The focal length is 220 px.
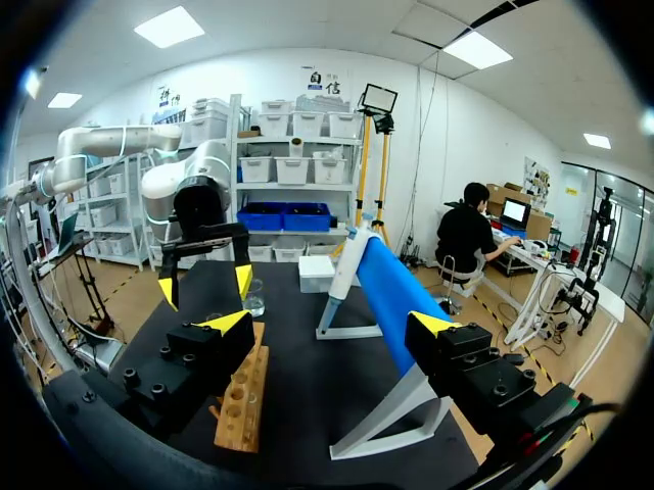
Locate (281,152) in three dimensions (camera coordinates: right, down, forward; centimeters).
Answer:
(-52.6, -91.0, 211.0)

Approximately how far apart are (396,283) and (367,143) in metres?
1.704

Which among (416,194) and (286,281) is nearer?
(286,281)

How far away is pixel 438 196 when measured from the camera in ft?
8.426

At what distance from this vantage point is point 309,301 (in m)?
0.594

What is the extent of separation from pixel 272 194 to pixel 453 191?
92.54 inches

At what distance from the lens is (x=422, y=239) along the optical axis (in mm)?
2730

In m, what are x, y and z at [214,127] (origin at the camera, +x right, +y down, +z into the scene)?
(-1.101, -1.050, 1.609)

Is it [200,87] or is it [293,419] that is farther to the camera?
[200,87]

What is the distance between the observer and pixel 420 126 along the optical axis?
7.333 feet

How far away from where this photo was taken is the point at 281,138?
1661 mm

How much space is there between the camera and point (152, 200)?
308mm

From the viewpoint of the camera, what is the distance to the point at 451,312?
5.531 ft

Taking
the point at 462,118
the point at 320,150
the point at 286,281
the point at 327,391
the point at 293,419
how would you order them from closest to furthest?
the point at 293,419 < the point at 327,391 < the point at 286,281 < the point at 320,150 < the point at 462,118

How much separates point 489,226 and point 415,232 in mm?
1390

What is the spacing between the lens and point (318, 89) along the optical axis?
6.523ft

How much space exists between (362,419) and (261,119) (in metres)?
2.086
